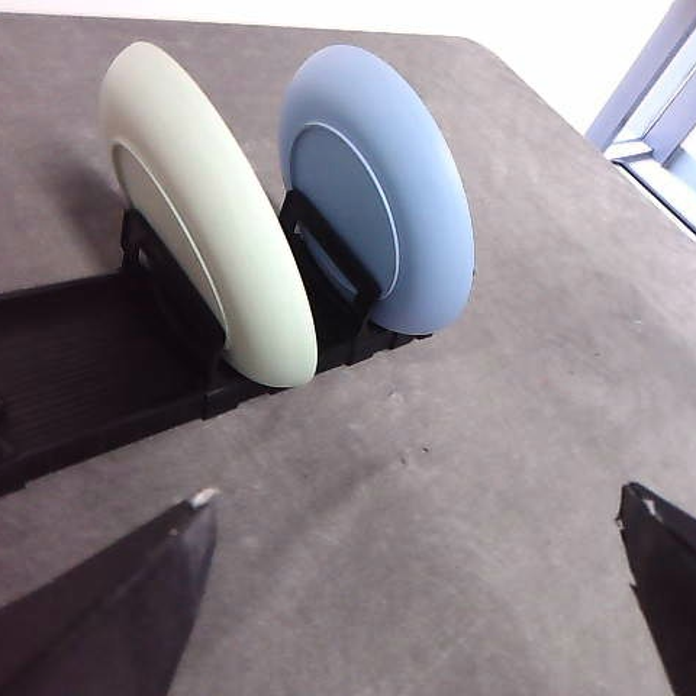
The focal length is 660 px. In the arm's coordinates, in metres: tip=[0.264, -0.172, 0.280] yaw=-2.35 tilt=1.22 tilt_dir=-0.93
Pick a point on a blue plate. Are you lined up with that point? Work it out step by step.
Blue plate: pixel (366, 151)
Spot straight below the gripper: below the picture
Error right in the picture ≈ -0.004 m
Error up in the picture ≈ 0.283 m
Picture right, in the arm's axes = (cos(yaw), sin(yaw)) = (cos(-2.35), sin(-2.35)) = (-0.703, -0.711)
Picture up, in the arm's axes = (-sin(yaw), cos(yaw)) = (0.711, -0.703)
Move = error right * picture right + error up * picture up = -0.004 * (-0.703, -0.711) + 0.283 * (0.711, -0.703) = (0.204, -0.196) m
New position = tip + move = (0.264, -0.172) + (0.204, -0.196) = (0.468, -0.368) m
Distance to move = sqrt(0.204^2 + (-0.196)^2) = 0.283 m
Lined up (within 0.02 m)? 0.283 >= 0.02, so no
